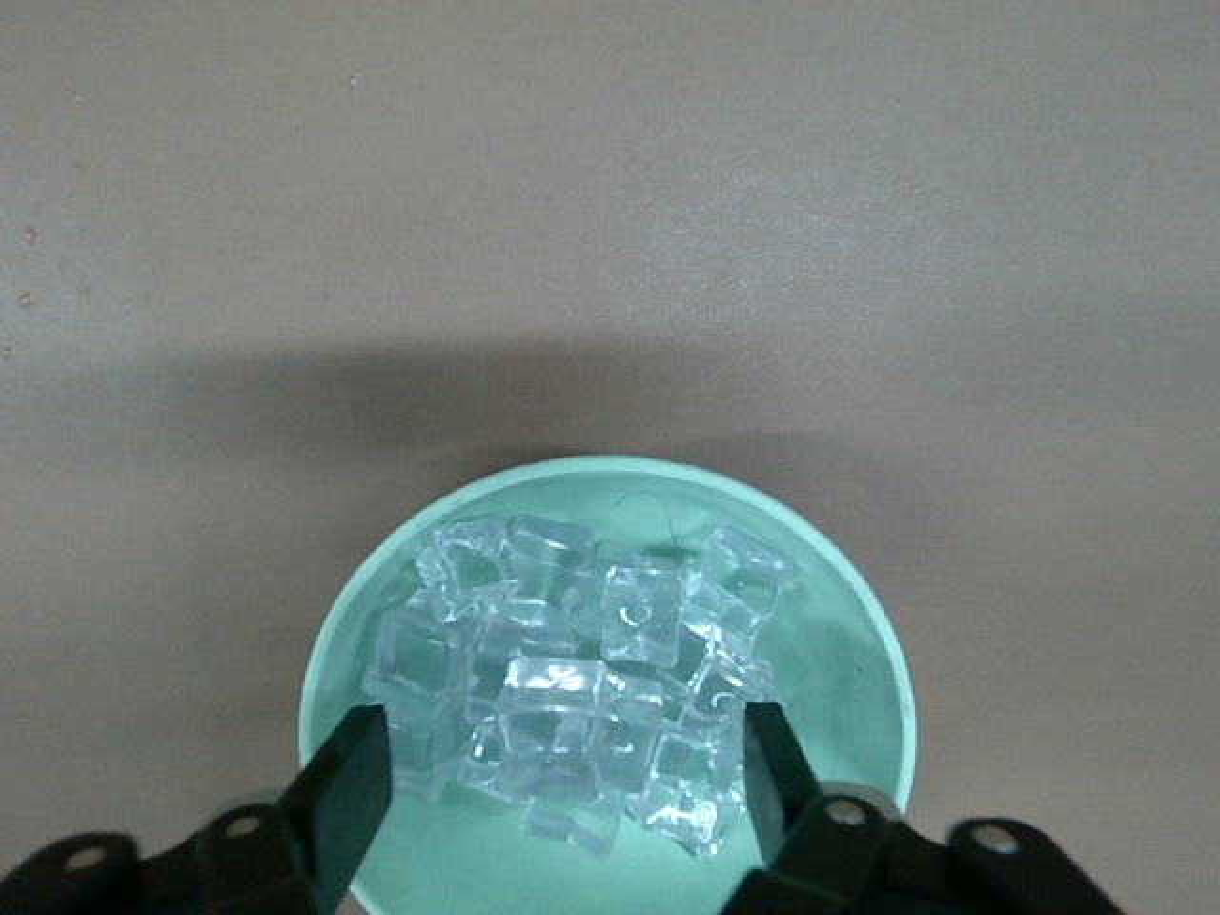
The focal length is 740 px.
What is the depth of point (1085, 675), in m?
0.217
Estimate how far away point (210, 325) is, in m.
0.198
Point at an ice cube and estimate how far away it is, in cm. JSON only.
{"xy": [416, 668], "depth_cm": 18.6}
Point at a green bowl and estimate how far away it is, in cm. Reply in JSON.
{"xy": [454, 856], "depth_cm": 19.2}
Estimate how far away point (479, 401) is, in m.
0.203
